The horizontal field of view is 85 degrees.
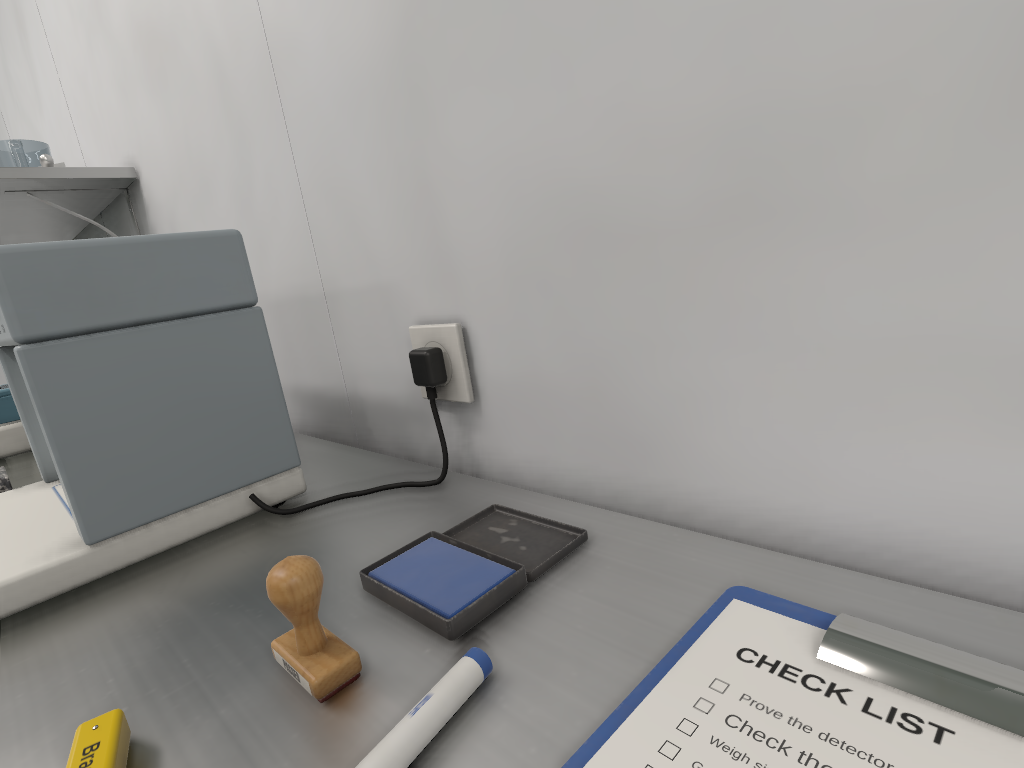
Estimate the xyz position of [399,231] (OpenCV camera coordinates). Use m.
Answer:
(-0.121, -0.164, 0.598)

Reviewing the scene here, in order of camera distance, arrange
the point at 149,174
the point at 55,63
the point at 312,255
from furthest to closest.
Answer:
the point at 55,63 → the point at 149,174 → the point at 312,255

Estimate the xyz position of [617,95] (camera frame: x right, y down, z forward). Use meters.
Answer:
(0.073, -0.200, 0.385)

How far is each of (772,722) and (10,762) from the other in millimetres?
404

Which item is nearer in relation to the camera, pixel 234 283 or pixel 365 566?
pixel 365 566

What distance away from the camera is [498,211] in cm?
49.0

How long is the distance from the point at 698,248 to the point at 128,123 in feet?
4.158

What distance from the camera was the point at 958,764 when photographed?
0.723 feet

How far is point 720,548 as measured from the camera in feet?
1.320

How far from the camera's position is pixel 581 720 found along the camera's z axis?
27.5cm

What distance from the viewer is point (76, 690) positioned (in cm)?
35.9

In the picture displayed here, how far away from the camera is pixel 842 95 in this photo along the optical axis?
296mm

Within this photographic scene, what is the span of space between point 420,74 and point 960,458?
0.510 metres

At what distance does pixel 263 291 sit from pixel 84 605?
1.767 ft

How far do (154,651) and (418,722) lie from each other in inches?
9.36

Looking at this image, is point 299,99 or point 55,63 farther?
point 55,63

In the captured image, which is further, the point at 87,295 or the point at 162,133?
the point at 162,133

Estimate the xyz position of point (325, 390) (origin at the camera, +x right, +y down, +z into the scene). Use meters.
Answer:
(-0.278, 0.010, 0.826)

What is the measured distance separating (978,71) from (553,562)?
1.207ft

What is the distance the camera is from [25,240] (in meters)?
1.723

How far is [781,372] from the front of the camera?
0.357m

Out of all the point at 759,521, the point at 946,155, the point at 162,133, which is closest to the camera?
the point at 946,155

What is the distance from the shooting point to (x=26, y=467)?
100.1 centimetres
